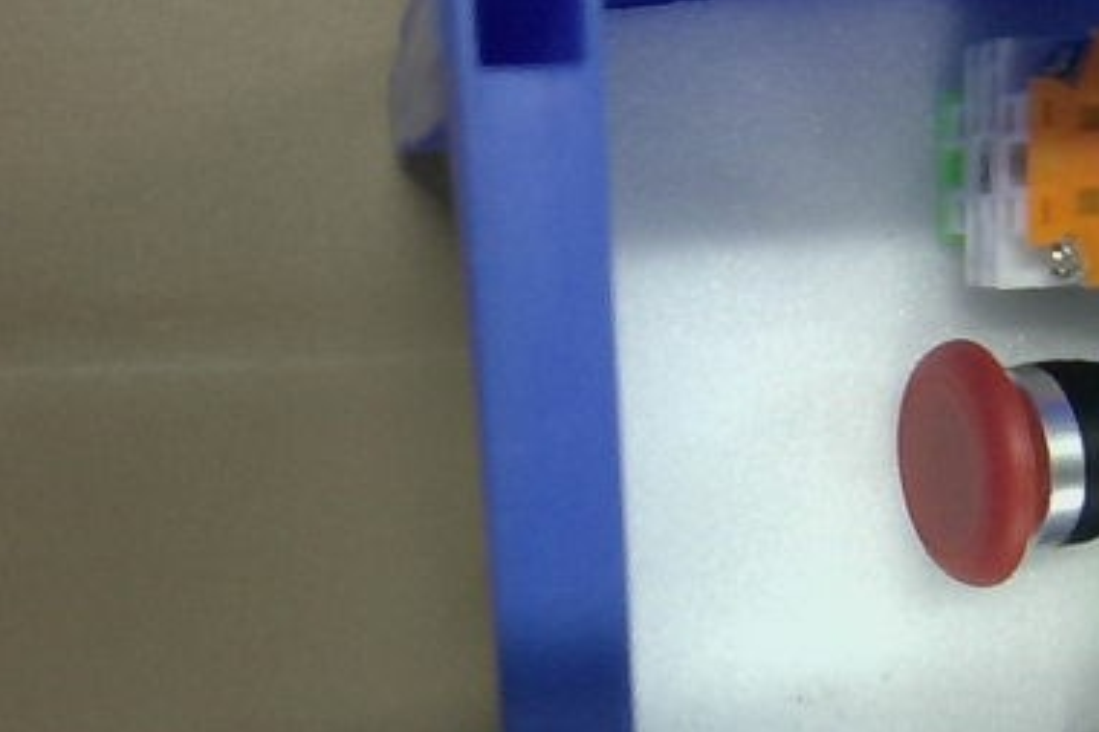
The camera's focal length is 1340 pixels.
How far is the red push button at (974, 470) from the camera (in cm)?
21.0
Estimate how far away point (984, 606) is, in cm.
23.7
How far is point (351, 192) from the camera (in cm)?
23.0
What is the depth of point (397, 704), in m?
0.247
